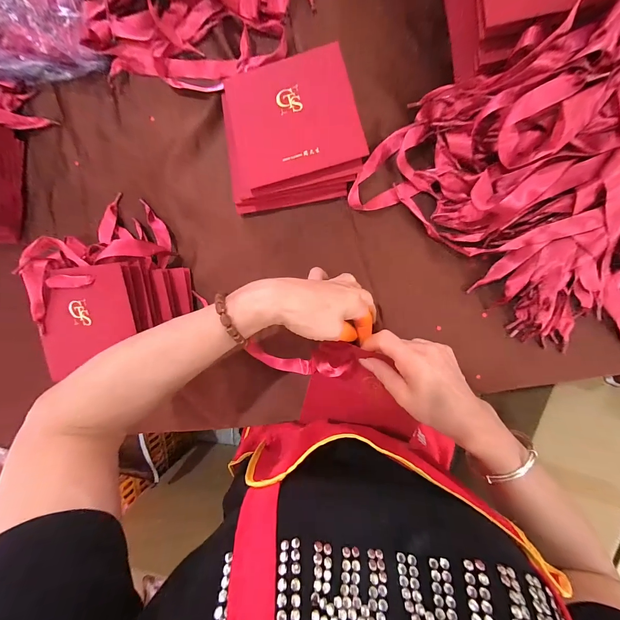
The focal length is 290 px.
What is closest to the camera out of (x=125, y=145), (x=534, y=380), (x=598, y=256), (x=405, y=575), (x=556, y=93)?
(x=405, y=575)

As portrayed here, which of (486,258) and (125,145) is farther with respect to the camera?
(125,145)

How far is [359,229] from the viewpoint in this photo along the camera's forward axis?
36.0 cm

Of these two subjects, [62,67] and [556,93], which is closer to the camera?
[556,93]

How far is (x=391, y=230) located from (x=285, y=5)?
298 millimetres

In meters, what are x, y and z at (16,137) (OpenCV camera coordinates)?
(-0.397, -0.234, 0.387)

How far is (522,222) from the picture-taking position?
0.305 m

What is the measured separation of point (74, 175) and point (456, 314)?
1.764 ft

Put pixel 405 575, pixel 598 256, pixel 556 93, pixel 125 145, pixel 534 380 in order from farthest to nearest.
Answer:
pixel 125 145, pixel 534 380, pixel 598 256, pixel 556 93, pixel 405 575

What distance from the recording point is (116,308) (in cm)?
32.4

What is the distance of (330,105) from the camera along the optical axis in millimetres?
317

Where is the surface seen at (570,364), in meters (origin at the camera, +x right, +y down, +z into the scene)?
(0.308, 0.064, 0.339)

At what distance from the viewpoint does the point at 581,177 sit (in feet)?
0.899

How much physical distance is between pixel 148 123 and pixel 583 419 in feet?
2.996

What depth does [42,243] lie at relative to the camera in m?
0.324

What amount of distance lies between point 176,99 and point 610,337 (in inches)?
23.98

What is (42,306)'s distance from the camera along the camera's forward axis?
33.7 centimetres

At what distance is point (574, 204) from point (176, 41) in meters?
0.495

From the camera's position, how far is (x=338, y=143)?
31.7cm

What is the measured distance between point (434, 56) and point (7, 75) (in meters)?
0.555

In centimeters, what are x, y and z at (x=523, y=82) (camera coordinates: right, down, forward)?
(20.1, -21.5, 27.0)

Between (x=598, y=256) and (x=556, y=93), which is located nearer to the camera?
(x=556, y=93)

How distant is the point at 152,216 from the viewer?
0.370m
